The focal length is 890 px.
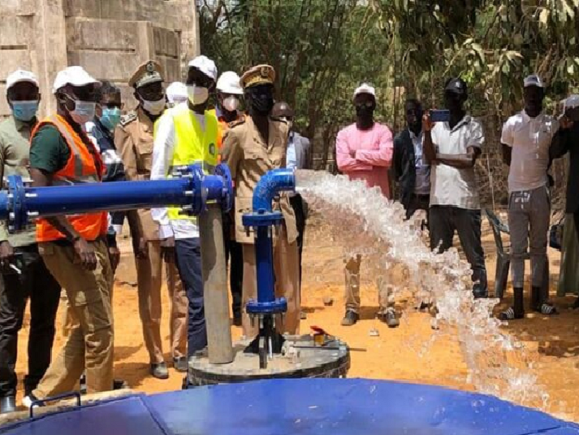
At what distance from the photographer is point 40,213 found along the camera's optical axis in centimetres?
253

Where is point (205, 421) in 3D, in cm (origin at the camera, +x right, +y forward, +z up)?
(-20, 217, -49)

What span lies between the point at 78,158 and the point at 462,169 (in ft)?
11.4

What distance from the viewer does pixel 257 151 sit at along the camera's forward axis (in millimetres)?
5103

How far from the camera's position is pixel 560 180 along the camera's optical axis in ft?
39.9

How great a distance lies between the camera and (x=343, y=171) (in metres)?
7.08

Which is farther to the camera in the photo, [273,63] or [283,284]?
[273,63]

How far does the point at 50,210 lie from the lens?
254 centimetres

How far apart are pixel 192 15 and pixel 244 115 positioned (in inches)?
174

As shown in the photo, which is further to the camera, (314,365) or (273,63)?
(273,63)

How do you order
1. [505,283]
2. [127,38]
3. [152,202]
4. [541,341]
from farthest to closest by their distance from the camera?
[127,38] > [505,283] > [541,341] > [152,202]

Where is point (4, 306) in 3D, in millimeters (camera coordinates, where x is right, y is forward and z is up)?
(-1532, 4798, -476)

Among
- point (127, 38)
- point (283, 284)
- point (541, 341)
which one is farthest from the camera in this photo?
point (127, 38)

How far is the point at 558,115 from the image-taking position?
7.65m

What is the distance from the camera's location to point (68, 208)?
8.37 feet

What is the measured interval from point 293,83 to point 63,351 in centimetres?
1131

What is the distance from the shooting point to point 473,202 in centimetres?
688

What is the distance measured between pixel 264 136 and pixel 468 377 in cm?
184

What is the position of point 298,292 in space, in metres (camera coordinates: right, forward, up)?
(0.05, 5.27, -0.44)

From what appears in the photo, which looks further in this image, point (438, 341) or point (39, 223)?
point (438, 341)

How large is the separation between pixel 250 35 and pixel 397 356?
389 inches

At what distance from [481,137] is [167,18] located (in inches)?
171

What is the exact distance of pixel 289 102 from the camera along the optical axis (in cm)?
1539
